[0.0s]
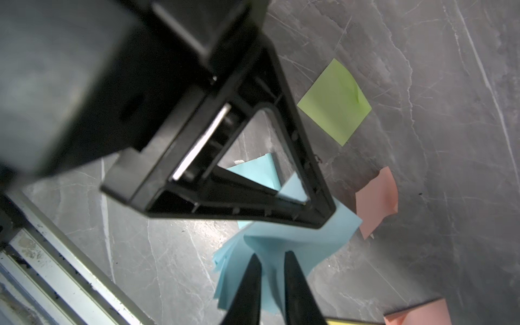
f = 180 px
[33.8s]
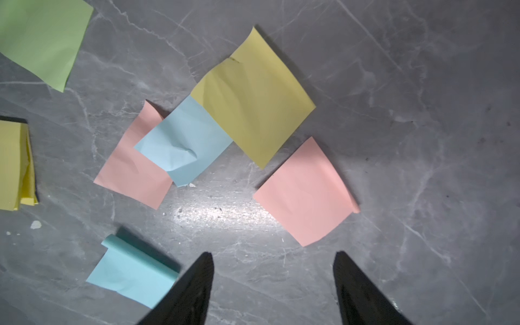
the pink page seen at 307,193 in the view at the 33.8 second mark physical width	3 inches
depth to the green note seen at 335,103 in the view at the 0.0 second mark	9 inches
